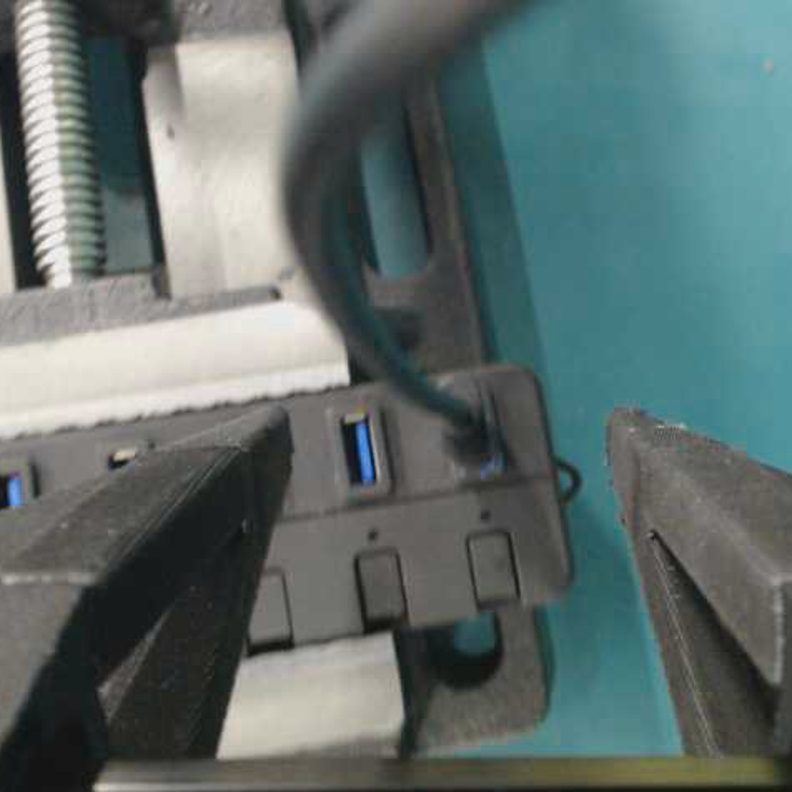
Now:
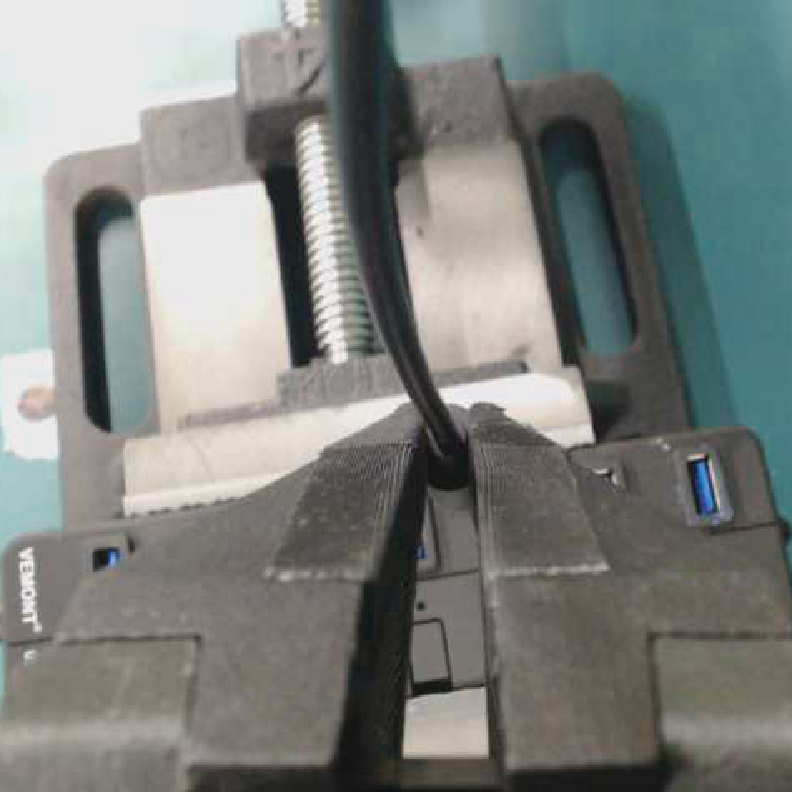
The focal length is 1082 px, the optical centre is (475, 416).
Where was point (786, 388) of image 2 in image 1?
[596, 317]
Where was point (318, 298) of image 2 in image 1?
[38, 209]
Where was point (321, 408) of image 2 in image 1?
[31, 343]
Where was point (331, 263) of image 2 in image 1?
[54, 168]
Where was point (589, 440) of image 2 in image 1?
[344, 381]
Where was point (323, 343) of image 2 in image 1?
[43, 263]
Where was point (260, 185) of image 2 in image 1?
out of view
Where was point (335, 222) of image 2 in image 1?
[60, 118]
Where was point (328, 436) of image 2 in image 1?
[35, 377]
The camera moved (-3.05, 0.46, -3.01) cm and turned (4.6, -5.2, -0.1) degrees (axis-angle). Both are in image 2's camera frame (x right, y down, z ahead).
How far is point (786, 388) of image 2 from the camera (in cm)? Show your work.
In image 1: (596, 317)
Lens distortion: small
With the camera's turn undone = (596, 317) rotated by (-4.6, 5.2, 0.1) degrees = (696, 404)
Shift in x = 696 - 786 = -90 px
Pixels from centre = 696 - 475 = 221 px
Depth = (focal length × move right - pixels from centre × move ahead) / shift = (1082 × (-3.05) - 221 × (-3.01)) / (-90) = (-3300.1 - (-665.21)) / (-90) = -2634.89 / (-90) = 29.3 cm
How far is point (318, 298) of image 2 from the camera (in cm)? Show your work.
In image 1: (38, 209)
Lens distortion: small
With the camera's turn undone = (38, 209) rotated by (-4.6, 5.2, 0.1) degrees = (153, 302)
Shift in x = 153 - 318 = -165 px
Pixels from centre = 153 - 475 = -322 px
Depth = (focal length × move right - pixels from centre × move ahead) / shift = (1082 × (-3.05) - (-322) × (-3.01)) / (-165) = (-3300.1 - 969.22) / (-165) = -4269.32 / (-165) = 25.9 cm
